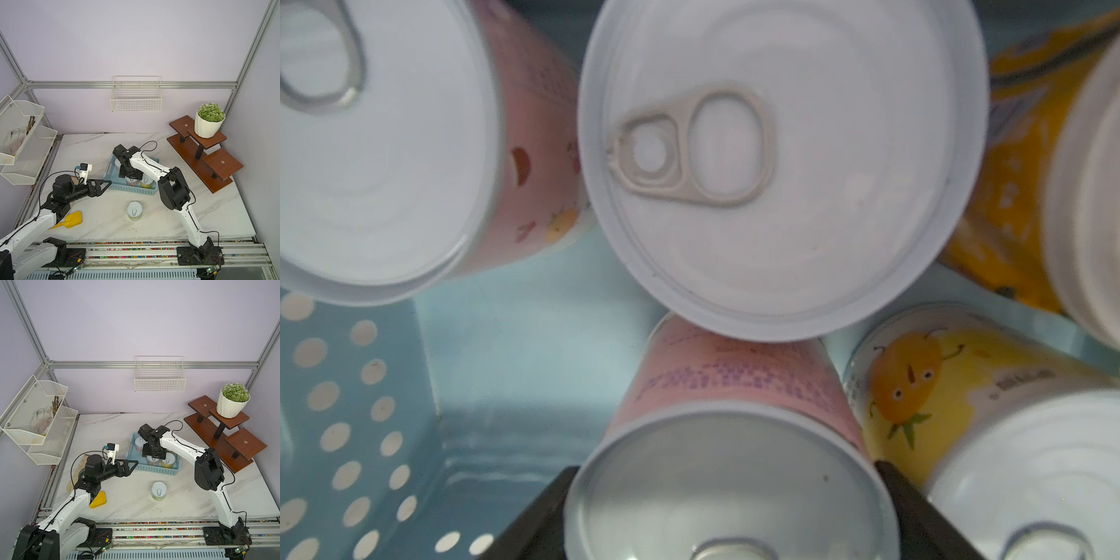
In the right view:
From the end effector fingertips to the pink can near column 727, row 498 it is 2.6 centimeters.
